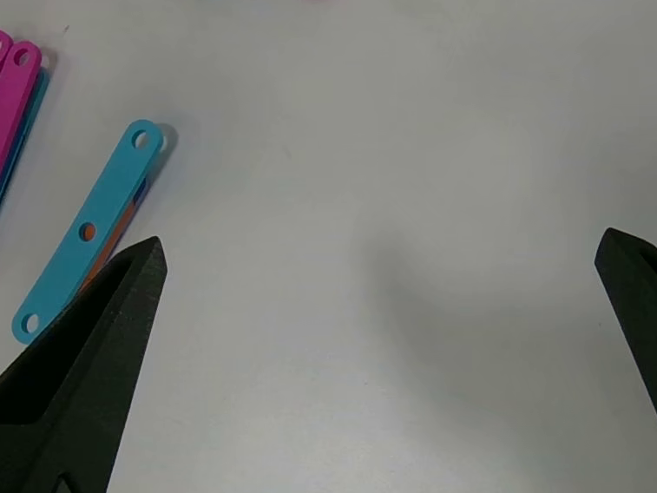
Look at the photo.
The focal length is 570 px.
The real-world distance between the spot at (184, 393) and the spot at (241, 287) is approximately 53 millimetres.
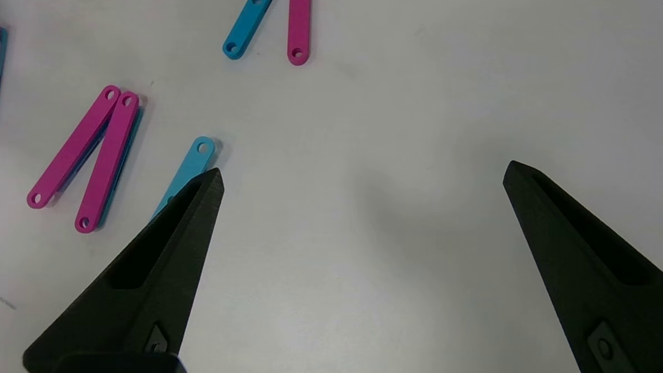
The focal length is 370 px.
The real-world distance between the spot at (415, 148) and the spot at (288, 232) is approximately 119 millimetres.
